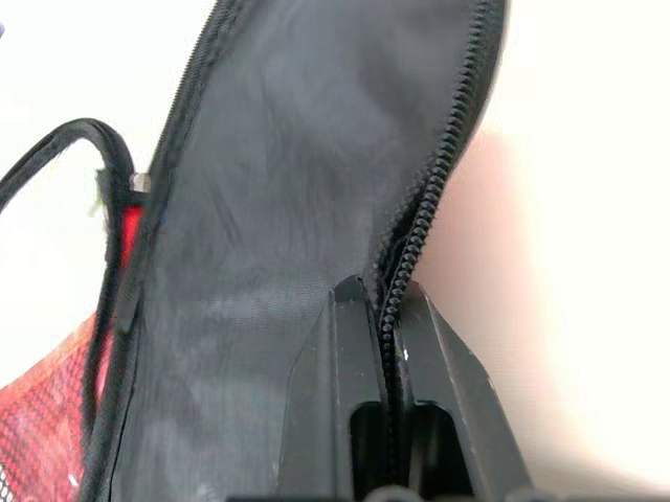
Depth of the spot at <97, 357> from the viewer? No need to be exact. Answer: 16 cm.
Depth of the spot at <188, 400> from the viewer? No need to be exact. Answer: 12 cm.
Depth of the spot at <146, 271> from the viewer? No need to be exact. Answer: 16 cm.
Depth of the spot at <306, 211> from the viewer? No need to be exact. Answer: 12 cm.
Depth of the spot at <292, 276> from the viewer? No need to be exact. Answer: 12 cm.
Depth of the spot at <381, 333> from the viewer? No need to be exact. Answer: 7 cm.
